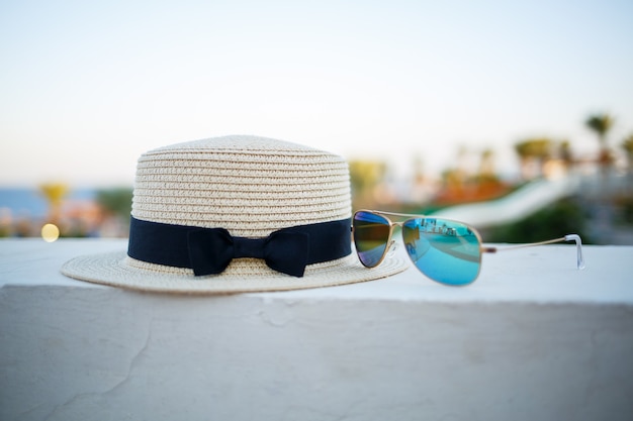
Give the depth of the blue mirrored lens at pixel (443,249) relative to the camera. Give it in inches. 19.7 inches.
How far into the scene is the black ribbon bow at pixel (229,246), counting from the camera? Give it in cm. 49.7 centimetres.
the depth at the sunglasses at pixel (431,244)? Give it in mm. 507 millimetres.
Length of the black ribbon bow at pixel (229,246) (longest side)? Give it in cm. 17.1 centimetres.
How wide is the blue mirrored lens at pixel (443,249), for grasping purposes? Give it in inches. 1.9 inches.
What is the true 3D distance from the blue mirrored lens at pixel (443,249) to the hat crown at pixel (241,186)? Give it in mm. 163 millimetres.
